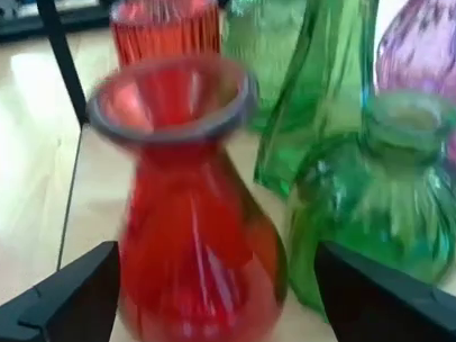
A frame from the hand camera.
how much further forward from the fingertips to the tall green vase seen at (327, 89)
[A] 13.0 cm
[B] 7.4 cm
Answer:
B
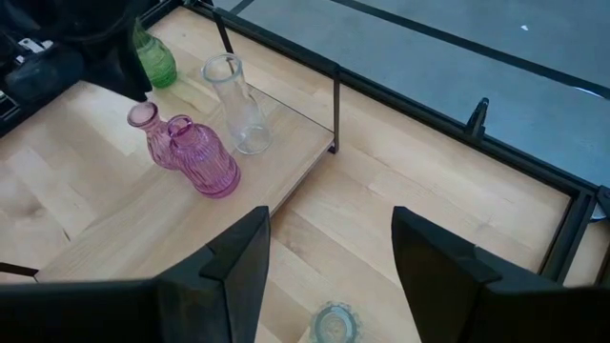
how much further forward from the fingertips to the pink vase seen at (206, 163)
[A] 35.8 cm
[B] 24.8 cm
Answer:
B
